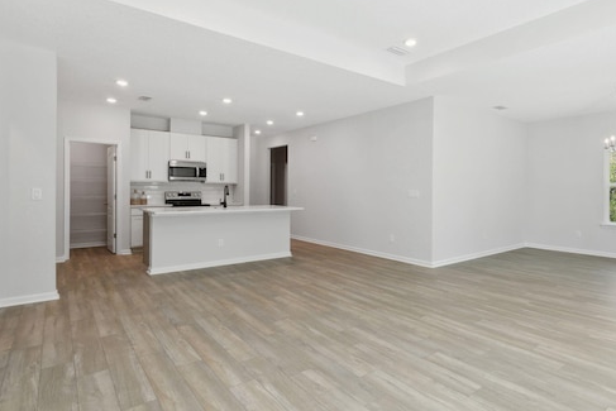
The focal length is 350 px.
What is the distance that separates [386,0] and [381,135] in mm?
3308

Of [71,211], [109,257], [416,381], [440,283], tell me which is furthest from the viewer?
[71,211]

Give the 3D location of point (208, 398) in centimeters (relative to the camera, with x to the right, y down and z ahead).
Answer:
(-57, 113, 215)

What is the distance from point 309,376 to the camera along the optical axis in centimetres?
238

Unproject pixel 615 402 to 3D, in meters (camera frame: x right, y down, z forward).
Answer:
(1.81, 1.16, 1.96)

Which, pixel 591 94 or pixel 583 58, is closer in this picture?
pixel 583 58

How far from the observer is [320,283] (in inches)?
183

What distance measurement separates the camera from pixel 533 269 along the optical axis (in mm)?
5298

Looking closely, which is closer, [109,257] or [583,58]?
[583,58]

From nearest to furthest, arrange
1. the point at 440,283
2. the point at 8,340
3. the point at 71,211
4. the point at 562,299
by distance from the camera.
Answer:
the point at 8,340 < the point at 562,299 < the point at 440,283 < the point at 71,211

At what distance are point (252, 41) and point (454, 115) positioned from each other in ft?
12.3

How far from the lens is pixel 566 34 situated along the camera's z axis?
313 cm

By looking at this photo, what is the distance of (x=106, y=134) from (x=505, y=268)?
23.9ft

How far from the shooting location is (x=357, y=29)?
3.80m

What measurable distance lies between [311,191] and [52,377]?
20.1 ft

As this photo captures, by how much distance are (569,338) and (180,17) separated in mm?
4385

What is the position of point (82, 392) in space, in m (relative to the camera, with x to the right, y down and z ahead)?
(-1.32, 1.11, 2.26)

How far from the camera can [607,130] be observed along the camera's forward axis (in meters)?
6.09

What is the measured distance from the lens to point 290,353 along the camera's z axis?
2.71m

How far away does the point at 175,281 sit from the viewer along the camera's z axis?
4820 millimetres

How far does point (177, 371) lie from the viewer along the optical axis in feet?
8.15

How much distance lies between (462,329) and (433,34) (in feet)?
10.3

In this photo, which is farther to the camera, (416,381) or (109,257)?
(109,257)
